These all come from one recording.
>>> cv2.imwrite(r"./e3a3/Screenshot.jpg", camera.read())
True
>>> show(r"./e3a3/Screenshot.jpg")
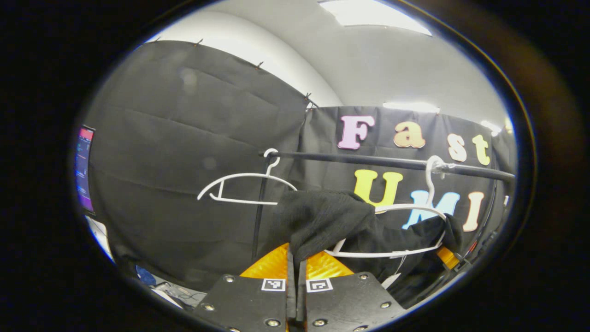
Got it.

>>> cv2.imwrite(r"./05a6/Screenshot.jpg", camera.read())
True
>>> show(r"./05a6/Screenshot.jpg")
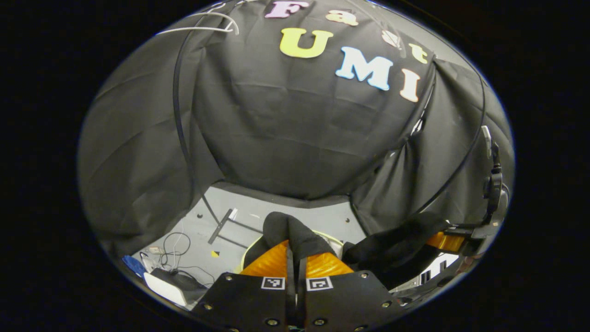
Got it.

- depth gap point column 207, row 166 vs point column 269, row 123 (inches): 8.1
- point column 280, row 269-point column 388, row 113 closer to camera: point column 280, row 269
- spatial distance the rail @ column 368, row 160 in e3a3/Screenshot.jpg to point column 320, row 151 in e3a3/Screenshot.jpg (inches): 37.2
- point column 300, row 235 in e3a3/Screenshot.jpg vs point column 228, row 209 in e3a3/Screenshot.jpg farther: point column 228, row 209 in e3a3/Screenshot.jpg
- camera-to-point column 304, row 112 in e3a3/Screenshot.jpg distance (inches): 54.4
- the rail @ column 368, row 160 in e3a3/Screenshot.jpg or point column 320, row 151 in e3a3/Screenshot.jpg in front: rail @ column 368, row 160 in e3a3/Screenshot.jpg
